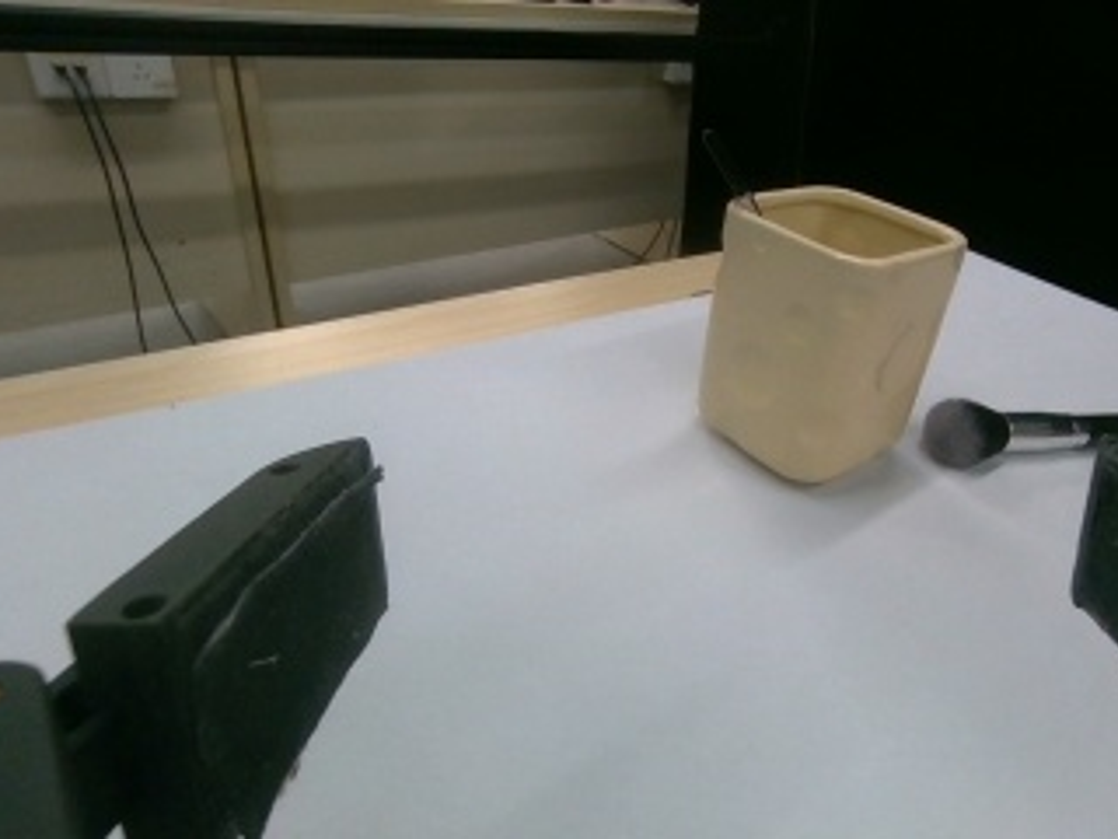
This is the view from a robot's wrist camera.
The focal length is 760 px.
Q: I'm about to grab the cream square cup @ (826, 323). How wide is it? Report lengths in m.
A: The cream square cup @ (826, 323): about 0.096 meters.
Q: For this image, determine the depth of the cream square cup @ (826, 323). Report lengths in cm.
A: 29.0 centimeters from the camera.
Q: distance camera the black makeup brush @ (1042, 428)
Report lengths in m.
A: I'd estimate 0.373 meters.
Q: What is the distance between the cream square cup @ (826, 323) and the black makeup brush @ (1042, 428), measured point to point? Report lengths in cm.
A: Estimated: 15.7 centimeters.
